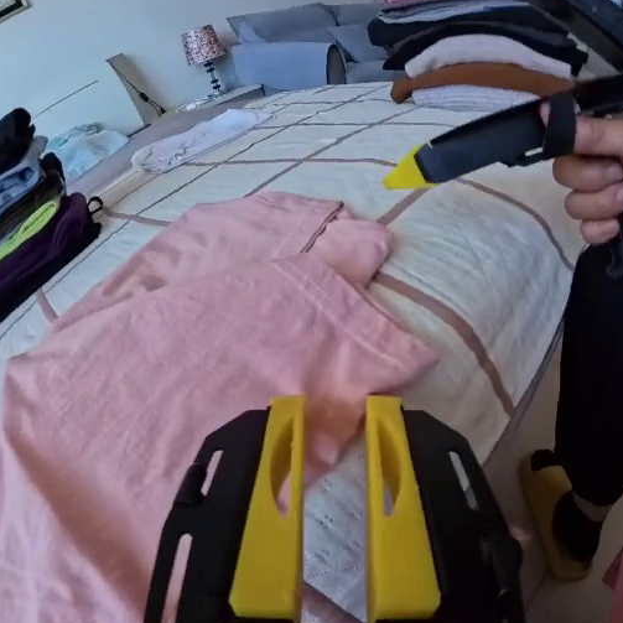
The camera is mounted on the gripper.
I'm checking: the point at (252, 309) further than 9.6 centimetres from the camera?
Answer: Yes.
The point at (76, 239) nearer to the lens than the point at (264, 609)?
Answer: No.
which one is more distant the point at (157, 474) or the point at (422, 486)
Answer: The point at (157, 474).
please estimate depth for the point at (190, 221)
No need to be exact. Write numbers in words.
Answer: Forty-one centimetres.
